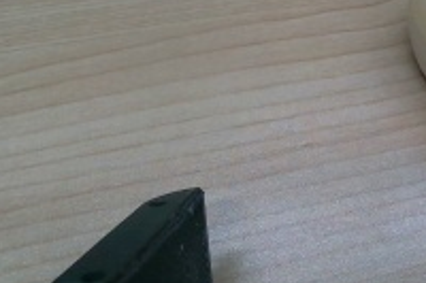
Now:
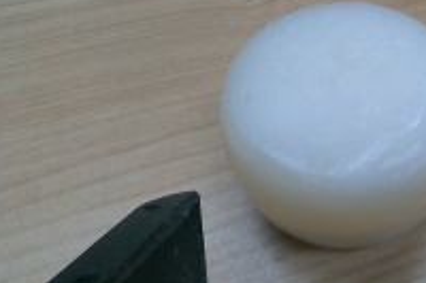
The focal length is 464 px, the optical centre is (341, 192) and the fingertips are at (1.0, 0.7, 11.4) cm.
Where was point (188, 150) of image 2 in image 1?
[345, 26]
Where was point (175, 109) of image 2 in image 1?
out of view
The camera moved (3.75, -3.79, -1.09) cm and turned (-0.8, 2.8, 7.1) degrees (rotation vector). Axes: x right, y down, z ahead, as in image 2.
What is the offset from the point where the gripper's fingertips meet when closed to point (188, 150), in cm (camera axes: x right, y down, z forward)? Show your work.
Same point in image 1: (345, 26)
Lens distortion: small
With the camera's turn undone = (345, 26) rotated by (0.8, -2.8, -7.1) degrees = (301, 21)
Parallax in y = 21 - 150 = -129 px
Pixels from centre = 21 - 192 = -171 px
Depth = (focal length · move down - pixels from centre · move ahead) / parallax = (464 · (-3.79) - (-171) · (-1.09)) / (-129) = (-1758.56 - 186.39) / (-129) = -1944.95 / (-129) = 15.1 cm
Right of the camera = (x - centre x) · depth / focal length = (188 - 341) · 15.1 / 464 = -5.0 cm
Down from the camera = (y - centre y) · depth / focal length = (150 - 192) · 15.1 / 464 = -1.4 cm
Offset = (right, down, depth) - fingertips = (-5.0, -1.4, 15.1) - (1.0, 0.7, 11.4) = (-6.0, -2.1, 3.7) cm
If I closed now, would that point be between the fingertips? no
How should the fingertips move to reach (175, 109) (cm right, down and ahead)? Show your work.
Same point in image 1: out of view, so can't triangulate
Depth by eye ≈ 15.7 cm
Right of the camera = (x - centre x) · depth / focal length = (175 - 341) · 15.7 / 464 = -5.6 cm
Down from the camera = (y - centre y) · depth / focal length = (109 - 192) · 15.7 / 464 = -2.8 cm
Offset = (right, down, depth) - fingertips = (-5.6, -2.8, 15.7) - (1.0, 0.7, 11.4) = (-6.6, -3.5, 4.3) cm
If I closed now, would that point be between the fingertips? no
